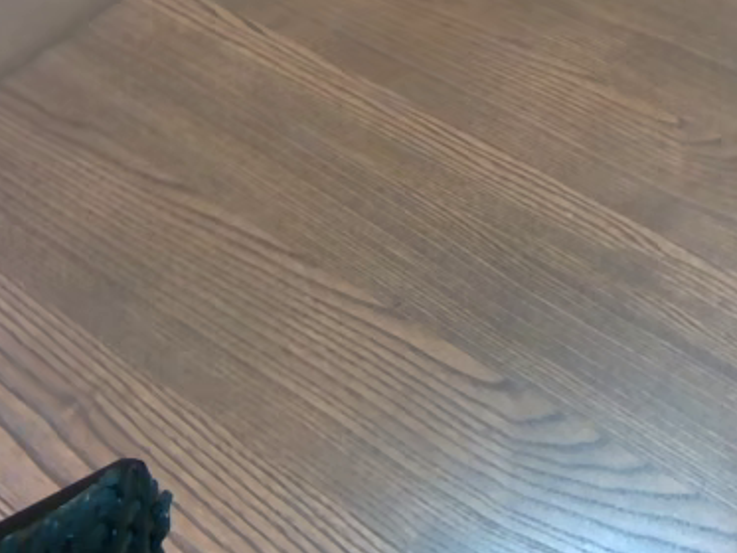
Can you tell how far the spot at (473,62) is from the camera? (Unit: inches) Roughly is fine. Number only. 22
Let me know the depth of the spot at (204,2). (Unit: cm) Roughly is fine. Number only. 60
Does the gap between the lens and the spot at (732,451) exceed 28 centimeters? yes
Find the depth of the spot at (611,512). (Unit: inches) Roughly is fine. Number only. 14
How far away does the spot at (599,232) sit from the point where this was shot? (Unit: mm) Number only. 456
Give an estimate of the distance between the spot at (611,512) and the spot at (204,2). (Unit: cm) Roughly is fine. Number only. 53
